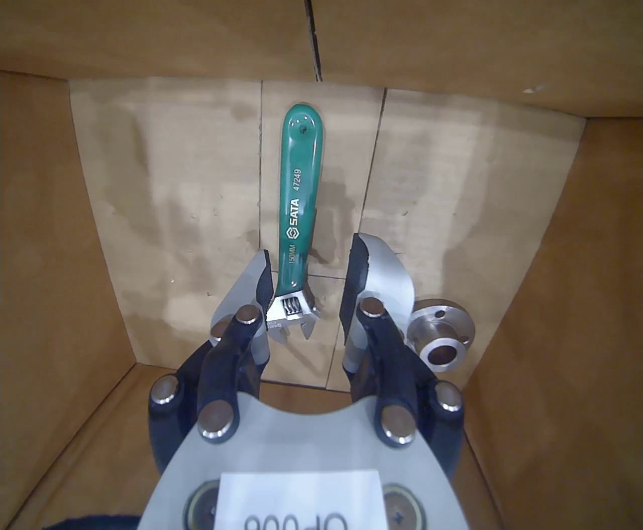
Query: The wrench located at (296,200) or the spot at (415,81), farther from camera? Use a full sentence.
Result: Measured from the camera, the farther of the wrench located at (296,200) and the spot at (415,81) is the wrench located at (296,200).
Query: Quick one: depth of the spot at (103,183)? Use a full sentence.
Result: From the lens, the spot at (103,183) is about 0.148 m away.
Query: Which of these two is further from the camera: the spot at (237,51), the box located at (553,250)? Use a full sentence.
Result: Between the spot at (237,51) and the box located at (553,250), the one lying at greater depth is the box located at (553,250).
Query: At what distance from the camera does the spot at (298,265) appear? Use a full sentence.
Result: Measured from the camera, the spot at (298,265) is 0.153 m away.
Query: Along the viewing direction, how far away is the spot at (319,379)? Use a full sentence.
Result: Seen from the camera, the spot at (319,379) lies at a depth of 0.206 m.
Query: How far off is the spot at (468,224) from whoever took this picture? Use a full sentence.
Result: The distance from the camera to the spot at (468,224) is 0.139 m.
Query: Estimate the distance between the camera and the spot at (346,172). Use a full sentence.
Result: From the lens, the spot at (346,172) is about 0.134 m away.
